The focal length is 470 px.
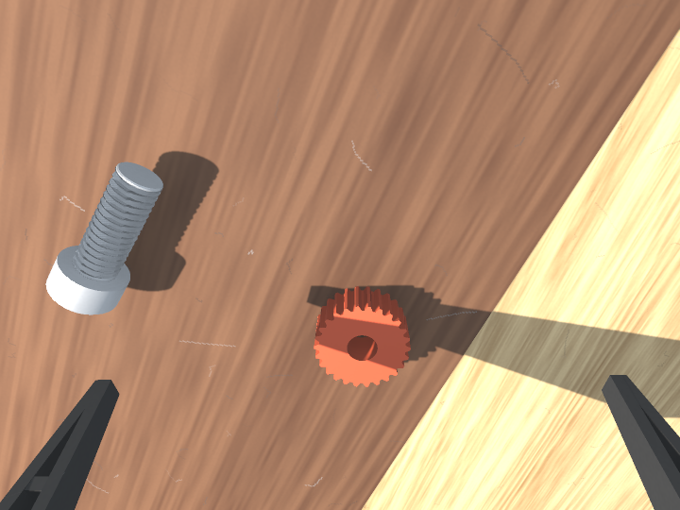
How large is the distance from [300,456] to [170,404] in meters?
0.049

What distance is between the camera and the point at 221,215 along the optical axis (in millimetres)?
129

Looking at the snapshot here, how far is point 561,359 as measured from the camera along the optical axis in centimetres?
14.5

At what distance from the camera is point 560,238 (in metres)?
0.129

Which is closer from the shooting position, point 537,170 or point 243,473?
point 537,170

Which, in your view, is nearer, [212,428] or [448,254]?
[448,254]

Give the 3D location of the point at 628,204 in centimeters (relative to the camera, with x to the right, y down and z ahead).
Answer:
(7.7, -1.4, 12.5)

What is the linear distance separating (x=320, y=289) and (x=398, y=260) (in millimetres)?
24

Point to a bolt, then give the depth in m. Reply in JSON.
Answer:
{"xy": [106, 244], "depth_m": 0.117}

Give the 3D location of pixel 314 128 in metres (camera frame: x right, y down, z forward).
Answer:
(-0.006, -0.032, 0.118)

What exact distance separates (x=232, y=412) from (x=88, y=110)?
0.334 ft

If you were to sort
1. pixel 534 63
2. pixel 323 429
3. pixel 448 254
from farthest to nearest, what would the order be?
pixel 323 429 → pixel 448 254 → pixel 534 63

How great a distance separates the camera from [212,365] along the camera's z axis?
150 millimetres

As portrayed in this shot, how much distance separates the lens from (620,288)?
0.443 ft

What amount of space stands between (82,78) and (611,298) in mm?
155

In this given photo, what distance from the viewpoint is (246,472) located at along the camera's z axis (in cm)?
16.9

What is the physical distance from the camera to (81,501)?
17.7 cm

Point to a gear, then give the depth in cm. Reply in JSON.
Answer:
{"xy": [362, 350], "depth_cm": 13.7}

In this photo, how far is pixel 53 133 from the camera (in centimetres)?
12.1
